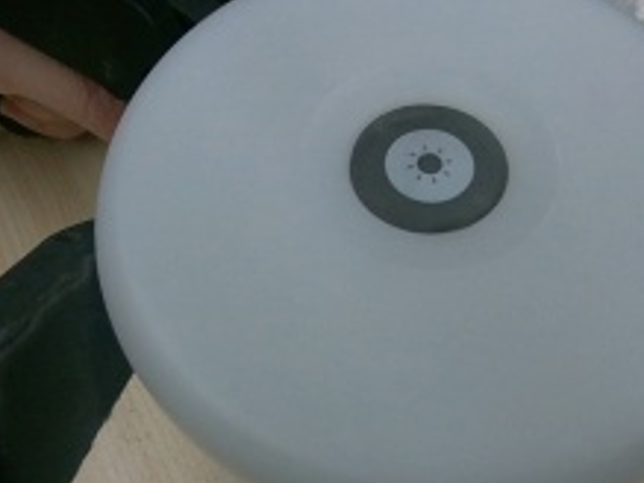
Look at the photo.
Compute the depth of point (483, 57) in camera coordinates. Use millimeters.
75 mm

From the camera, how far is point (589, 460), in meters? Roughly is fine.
0.05 m

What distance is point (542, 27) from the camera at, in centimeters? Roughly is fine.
8 cm

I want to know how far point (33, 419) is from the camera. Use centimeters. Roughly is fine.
7 cm

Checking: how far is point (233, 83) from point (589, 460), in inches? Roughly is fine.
2 in

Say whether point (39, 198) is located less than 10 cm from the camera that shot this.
Nope

